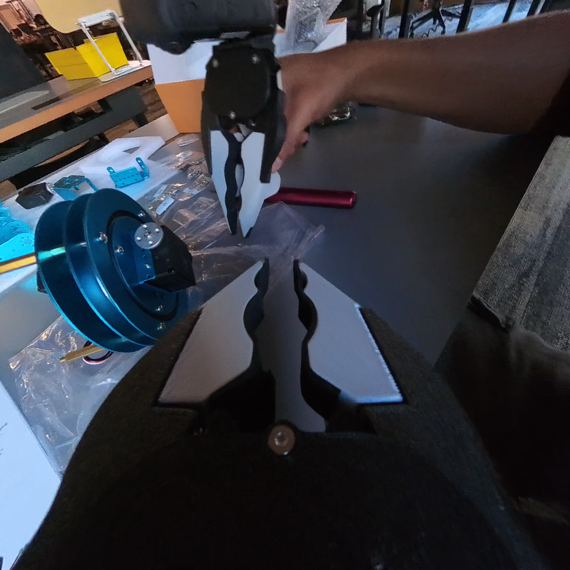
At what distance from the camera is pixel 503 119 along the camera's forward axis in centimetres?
24.9

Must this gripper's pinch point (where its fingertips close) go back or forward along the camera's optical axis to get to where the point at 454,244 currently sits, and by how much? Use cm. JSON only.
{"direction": "forward", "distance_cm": 7.4}

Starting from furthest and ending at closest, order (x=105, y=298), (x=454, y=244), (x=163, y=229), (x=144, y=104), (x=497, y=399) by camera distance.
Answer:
(x=144, y=104) > (x=497, y=399) > (x=454, y=244) > (x=163, y=229) > (x=105, y=298)

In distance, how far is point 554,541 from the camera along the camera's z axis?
7.47 inches

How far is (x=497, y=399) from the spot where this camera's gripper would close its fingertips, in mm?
296

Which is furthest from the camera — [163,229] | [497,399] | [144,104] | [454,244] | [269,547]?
[144,104]

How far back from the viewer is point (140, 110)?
1.09 meters

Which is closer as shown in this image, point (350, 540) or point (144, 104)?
point (350, 540)

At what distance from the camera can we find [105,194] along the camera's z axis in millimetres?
161

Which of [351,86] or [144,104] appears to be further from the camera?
[144,104]

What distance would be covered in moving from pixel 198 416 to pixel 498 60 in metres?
0.36

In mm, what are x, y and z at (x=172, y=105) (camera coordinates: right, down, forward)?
(-220, -353, 470)

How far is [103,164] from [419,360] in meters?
0.57

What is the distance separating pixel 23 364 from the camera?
22.8 cm

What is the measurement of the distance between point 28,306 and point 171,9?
0.33 meters

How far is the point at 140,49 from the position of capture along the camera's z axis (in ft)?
8.67

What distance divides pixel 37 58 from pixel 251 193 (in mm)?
6481

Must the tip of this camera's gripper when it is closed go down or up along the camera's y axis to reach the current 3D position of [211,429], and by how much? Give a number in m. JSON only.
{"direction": "down", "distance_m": 0.049}

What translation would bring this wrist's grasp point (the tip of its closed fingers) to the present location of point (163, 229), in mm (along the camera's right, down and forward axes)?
(-89, -26, 23)

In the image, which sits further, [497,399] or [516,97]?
[497,399]

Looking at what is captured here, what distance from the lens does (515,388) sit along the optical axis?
268 millimetres

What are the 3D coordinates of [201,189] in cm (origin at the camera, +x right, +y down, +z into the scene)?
(-12.7, -14.4, 36.2)

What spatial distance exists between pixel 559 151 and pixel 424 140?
186.3 centimetres

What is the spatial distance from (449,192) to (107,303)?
33.7 cm

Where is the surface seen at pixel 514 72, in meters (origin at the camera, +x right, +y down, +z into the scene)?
(0.210, -0.195, 0.220)

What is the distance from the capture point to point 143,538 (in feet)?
0.13

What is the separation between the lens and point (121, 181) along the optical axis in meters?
0.40
